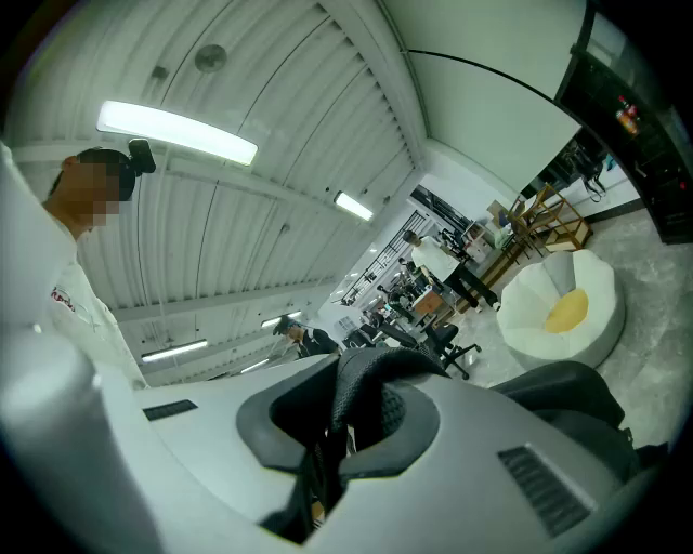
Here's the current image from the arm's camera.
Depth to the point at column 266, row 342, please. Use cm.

490.6 centimeters, roughly.

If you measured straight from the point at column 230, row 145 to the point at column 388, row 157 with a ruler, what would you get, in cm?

It's about 270.6 centimeters.

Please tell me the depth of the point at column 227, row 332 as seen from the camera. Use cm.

Maybe 318.5 centimeters.

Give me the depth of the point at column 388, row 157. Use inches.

About 102.4 inches.

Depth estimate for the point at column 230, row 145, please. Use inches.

Looks like 33.6 inches.

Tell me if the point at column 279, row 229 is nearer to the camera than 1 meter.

No.

